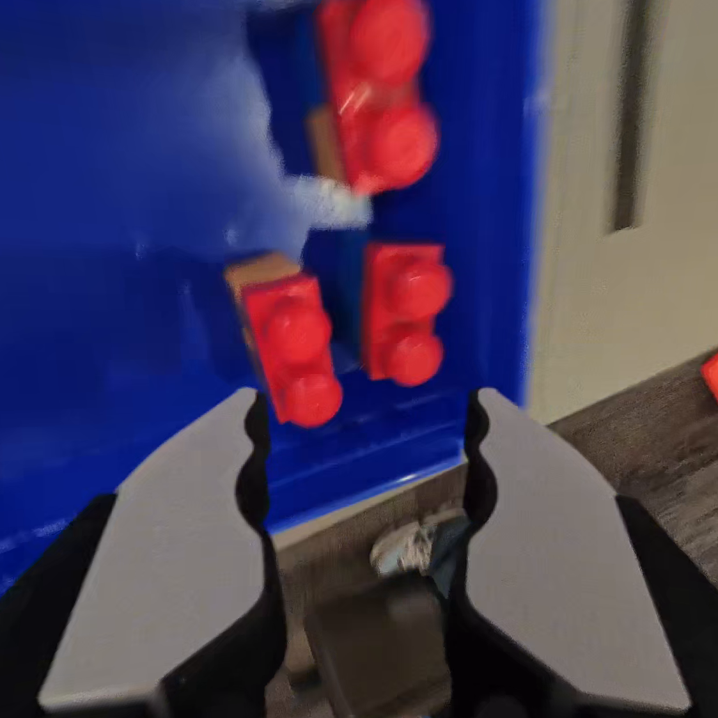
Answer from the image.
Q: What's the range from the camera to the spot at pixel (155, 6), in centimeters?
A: Looks like 22.8 cm.
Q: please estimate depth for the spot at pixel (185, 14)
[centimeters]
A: Around 23.2 cm.
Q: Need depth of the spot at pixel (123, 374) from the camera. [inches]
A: Depth: 10.7 in.
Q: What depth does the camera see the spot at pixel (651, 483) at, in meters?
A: The depth is 1.692 m.
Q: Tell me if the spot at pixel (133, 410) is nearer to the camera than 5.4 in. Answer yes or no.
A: No
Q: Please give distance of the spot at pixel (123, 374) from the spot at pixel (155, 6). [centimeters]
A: roughly 15.9 cm
